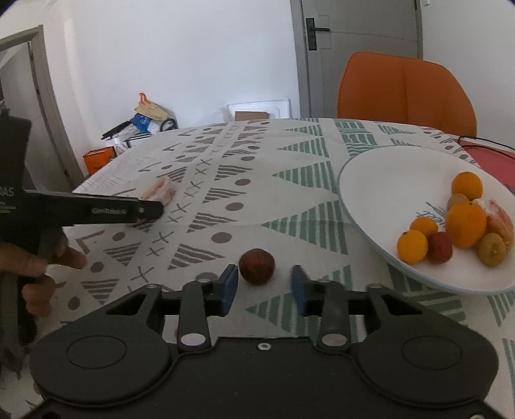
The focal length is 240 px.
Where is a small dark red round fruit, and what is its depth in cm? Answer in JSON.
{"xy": [257, 266], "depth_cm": 16.2}
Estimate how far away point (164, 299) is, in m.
0.085
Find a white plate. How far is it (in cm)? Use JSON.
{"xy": [370, 193], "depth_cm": 21.2}
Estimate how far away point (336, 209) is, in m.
0.225
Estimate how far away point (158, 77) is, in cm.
158.2
